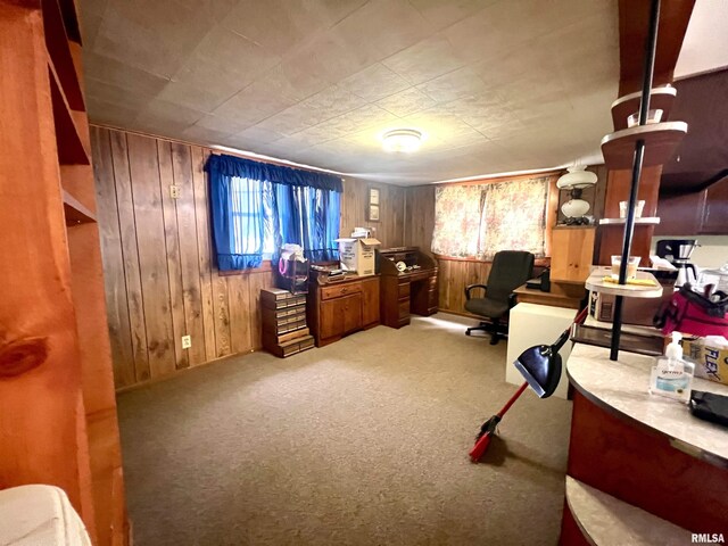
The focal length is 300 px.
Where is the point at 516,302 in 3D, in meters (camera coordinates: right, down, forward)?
(1.63, 0.31, 3.17)

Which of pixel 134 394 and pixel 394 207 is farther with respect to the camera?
pixel 394 207

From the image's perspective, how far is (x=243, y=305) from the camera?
3.25 m

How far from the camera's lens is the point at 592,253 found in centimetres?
234

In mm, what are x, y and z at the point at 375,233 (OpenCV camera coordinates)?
(192, -632, 4797)

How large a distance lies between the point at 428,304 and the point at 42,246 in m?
4.57

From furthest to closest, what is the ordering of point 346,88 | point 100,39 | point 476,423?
1. point 476,423
2. point 346,88
3. point 100,39

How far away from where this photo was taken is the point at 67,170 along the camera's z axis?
1031mm

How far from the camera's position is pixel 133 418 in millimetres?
2164

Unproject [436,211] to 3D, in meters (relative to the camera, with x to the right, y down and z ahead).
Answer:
(1.18, -1.01, 4.86)

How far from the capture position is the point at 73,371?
1.73 ft

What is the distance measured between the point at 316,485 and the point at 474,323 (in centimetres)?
341

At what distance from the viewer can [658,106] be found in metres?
1.23

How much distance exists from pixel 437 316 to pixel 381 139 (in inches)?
120

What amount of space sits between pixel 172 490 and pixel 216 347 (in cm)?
164

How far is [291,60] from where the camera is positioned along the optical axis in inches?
55.9

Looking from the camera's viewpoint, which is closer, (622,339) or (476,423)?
(622,339)

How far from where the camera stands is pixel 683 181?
1919 millimetres

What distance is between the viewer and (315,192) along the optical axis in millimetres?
3754

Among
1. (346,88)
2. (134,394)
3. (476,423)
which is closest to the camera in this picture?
(346,88)

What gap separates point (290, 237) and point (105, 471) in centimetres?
269

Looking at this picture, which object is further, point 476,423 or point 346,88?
point 476,423

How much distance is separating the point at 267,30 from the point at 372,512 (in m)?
2.20
